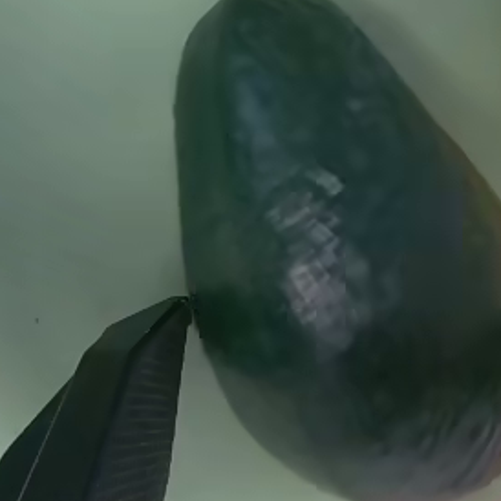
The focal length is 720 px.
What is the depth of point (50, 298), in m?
0.139
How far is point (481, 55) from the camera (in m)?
0.155
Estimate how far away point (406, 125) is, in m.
0.112
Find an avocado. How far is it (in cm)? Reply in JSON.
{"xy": [346, 324], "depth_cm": 10.5}
